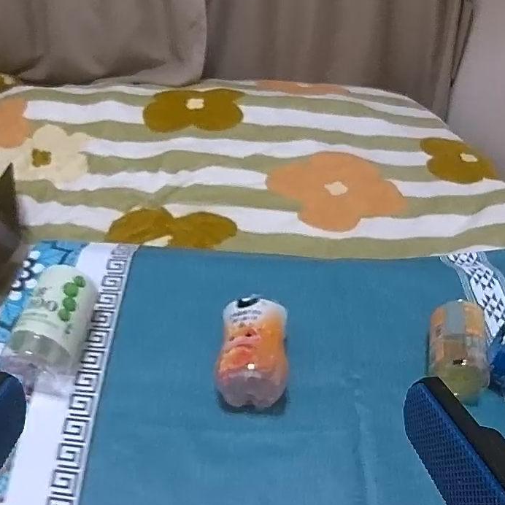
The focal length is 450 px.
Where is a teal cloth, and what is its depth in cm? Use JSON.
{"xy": [221, 495], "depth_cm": 31.2}
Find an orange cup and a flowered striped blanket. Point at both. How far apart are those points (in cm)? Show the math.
Orange cup: at (252, 352), depth ≈ 34.6 cm
Flowered striped blanket: at (221, 166), depth ≈ 98.2 cm
Difference in the image plane ≈ 26.2 cm
Depth difference = 98.2 - 34.6 = 63.6 cm
Straight-line distance = sqrt(difference in the image plane^2 + depth difference^2) = sqrt(26.2^2 + 63.6^2) = 68.8 cm
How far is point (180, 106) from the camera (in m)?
1.16
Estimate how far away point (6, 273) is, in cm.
74.4
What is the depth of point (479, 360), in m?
0.34
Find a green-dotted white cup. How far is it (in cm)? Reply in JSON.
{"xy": [49, 316], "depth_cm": 36.5}
